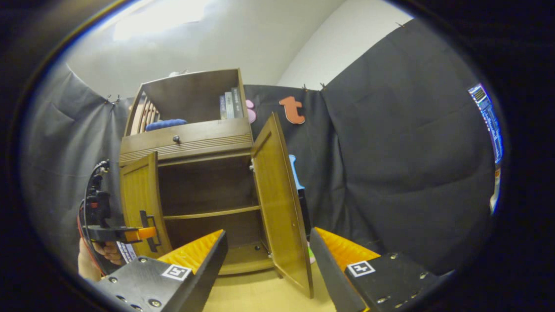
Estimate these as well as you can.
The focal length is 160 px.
Range to point (x=245, y=78)? Answer in cm.
Around 217cm.

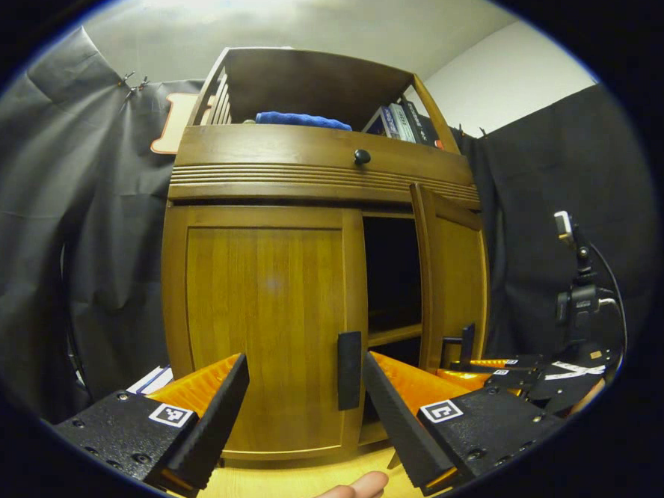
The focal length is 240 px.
Range to point (x=243, y=346)? Answer in cm.
Around 26cm.

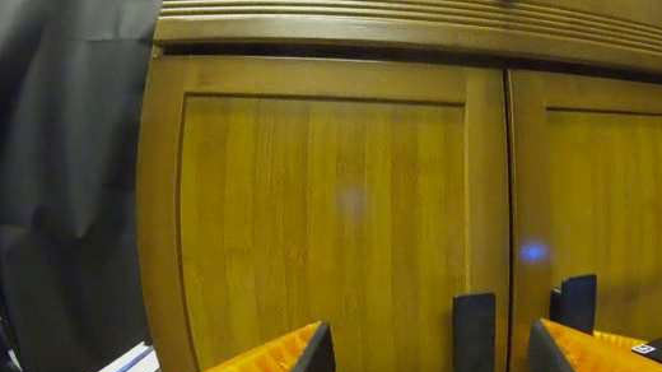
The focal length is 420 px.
Range to point (x=345, y=140)? Answer in cm.
Around 27cm.

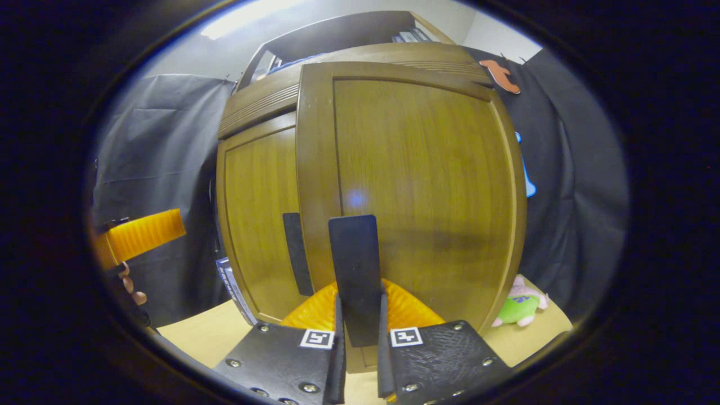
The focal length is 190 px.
Range to point (x=444, y=247)? Answer in cm.
Around 14cm.

